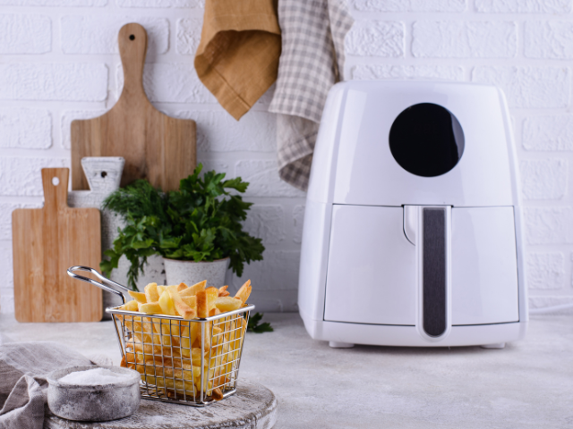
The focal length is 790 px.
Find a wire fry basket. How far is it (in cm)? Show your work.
Position in the image: (179, 350)
Endpoints: (68, 273), (236, 377)
Apparent size = sqrt((236 - 68)^2 + (377 - 273)^2) = 198 px
Physical size: about 17.7 cm
Distance from the camera = focal length * physical size / apparent size = 790 * 17.7 / 198 = 70.6 cm
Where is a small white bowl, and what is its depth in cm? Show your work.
Position in the image: (93, 396)
Endpoints: (47, 397), (140, 395)
Apparent size = sqrt((140 - 47)^2 + (397 - 395)^2) = 93 px
Physical size: about 7.6 cm
Distance from the camera = focal length * physical size / apparent size = 790 * 7.6 / 93 = 64.6 cm
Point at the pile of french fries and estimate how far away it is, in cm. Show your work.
Position in the image: (185, 338)
Endpoints: (126, 349), (246, 326)
Apparent size = sqrt((246 - 126)^2 + (349 - 326)^2) = 122 px
Physical size: about 10.9 cm
Distance from the camera = focal length * physical size / apparent size = 790 * 10.9 / 122 = 70.6 cm
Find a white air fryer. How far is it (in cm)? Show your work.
Position in the image: (413, 219)
Endpoints: (413, 344), (414, 83)
Apparent size = sqrt((414 - 413)^2 + (344 - 83)^2) = 261 px
Physical size: about 30.9 cm
Distance from the camera = focal length * physical size / apparent size = 790 * 30.9 / 261 = 93.5 cm
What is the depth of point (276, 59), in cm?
111.8
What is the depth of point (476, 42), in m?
1.175
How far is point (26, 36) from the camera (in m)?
1.145
